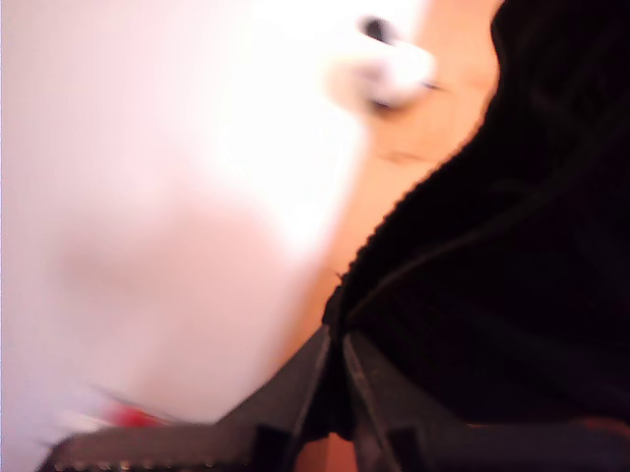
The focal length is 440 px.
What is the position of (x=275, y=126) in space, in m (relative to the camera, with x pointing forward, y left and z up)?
(0.616, 0.071, 0.165)

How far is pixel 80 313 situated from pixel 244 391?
284 mm

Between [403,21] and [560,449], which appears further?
[403,21]

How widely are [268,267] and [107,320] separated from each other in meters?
0.229

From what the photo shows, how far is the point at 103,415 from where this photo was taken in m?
0.617

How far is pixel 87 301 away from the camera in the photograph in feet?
1.888

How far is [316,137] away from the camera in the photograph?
0.652 meters

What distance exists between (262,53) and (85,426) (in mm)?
559

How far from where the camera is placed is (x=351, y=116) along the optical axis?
669mm

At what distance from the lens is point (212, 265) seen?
0.640 meters

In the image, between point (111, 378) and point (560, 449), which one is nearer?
point (560, 449)

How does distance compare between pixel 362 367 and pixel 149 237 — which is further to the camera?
pixel 149 237

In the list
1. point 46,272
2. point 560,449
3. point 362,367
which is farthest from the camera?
point 46,272

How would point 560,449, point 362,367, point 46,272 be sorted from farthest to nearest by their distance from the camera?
1. point 46,272
2. point 362,367
3. point 560,449

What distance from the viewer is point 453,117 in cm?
55.7

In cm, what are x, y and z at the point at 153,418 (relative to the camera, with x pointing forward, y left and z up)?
(65.4, 25.3, -25.4)

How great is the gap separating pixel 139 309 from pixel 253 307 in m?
0.165

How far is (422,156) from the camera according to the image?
57.7 cm

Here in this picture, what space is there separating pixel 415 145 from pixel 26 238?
1.610ft

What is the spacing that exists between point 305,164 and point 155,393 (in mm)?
406

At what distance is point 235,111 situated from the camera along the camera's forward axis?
1.918 ft

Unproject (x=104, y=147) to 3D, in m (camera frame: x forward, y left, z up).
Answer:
(0.530, 0.262, 0.115)

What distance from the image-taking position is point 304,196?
67.3cm
